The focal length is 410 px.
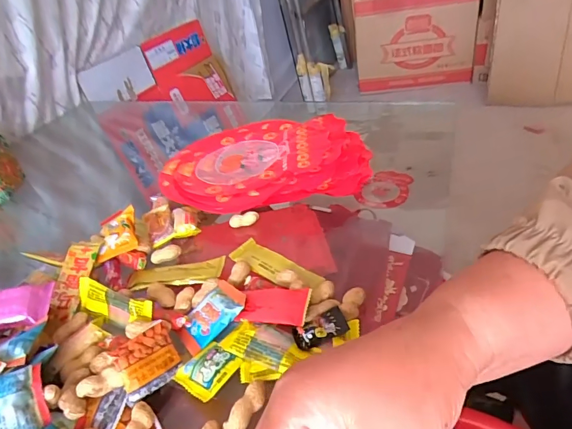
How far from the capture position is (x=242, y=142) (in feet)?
1.867

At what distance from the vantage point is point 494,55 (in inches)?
54.95

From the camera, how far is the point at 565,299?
0.714 ft

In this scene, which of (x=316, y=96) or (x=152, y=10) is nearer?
(x=152, y=10)

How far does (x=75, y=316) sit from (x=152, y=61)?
0.869m

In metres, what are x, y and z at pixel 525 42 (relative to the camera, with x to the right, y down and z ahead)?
(0.806, -0.580, 1.368)

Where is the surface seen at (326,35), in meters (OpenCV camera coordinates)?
(0.183, -0.819, 1.860)

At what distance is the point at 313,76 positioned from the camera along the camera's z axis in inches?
63.60

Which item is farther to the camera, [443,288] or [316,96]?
[316,96]

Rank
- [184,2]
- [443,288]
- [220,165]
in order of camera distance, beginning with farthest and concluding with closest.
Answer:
[184,2] > [220,165] > [443,288]

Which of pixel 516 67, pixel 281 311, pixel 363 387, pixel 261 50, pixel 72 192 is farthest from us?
pixel 261 50

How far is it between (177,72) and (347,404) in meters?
1.107

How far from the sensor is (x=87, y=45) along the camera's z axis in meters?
0.901

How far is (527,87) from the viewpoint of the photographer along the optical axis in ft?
4.787

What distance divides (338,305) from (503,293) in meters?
0.151

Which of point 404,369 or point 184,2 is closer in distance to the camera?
point 404,369

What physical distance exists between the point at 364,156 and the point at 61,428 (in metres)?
0.415

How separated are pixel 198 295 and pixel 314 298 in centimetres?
10.8

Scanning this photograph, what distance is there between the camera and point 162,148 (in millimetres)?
1093

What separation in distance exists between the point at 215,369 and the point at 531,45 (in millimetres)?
1545

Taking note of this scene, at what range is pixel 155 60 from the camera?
1.079 meters

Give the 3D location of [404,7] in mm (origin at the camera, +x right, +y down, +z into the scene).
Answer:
(418, -734, 1441)

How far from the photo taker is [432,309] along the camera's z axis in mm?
219
